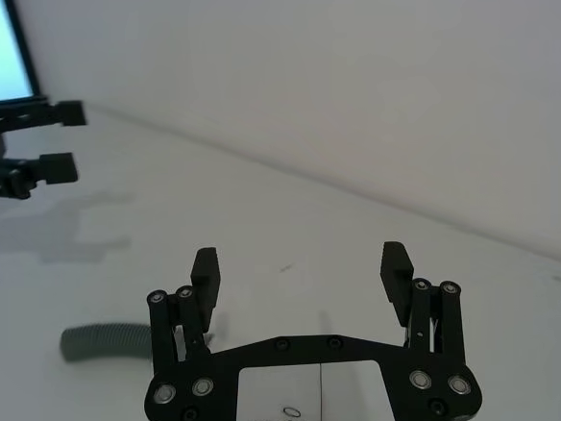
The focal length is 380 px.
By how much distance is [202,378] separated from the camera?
0.355 ft

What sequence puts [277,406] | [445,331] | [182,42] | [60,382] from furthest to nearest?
[182,42] → [60,382] → [445,331] → [277,406]

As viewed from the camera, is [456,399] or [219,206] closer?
[456,399]

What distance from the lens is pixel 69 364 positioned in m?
0.270

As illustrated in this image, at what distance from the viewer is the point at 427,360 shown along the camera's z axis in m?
0.111

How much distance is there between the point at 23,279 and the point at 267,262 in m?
0.212

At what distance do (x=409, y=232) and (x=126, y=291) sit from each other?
0.279 m

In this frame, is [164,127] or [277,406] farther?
[164,127]

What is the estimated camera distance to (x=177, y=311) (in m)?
0.146

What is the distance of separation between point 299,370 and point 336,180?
363 millimetres

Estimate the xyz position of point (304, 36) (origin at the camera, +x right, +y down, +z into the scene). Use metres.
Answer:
(0.024, -0.177, 0.381)

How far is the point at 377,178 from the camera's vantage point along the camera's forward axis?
0.429 meters

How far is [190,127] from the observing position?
53.1 cm

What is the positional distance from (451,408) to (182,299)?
0.099 metres

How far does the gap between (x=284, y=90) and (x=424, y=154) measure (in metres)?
0.169

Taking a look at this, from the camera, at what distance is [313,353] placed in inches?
4.48

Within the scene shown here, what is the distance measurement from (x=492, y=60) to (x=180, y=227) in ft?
1.063

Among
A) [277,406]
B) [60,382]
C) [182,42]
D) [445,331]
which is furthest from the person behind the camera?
[182,42]

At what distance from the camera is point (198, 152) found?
19.65 inches

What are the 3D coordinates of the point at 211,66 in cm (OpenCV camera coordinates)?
(-8.3, -17.5, 45.9)

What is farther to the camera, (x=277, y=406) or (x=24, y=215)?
(x=24, y=215)

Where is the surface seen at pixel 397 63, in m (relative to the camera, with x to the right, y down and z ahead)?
(0.110, -0.138, 0.352)

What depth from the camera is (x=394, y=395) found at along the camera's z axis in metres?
0.102
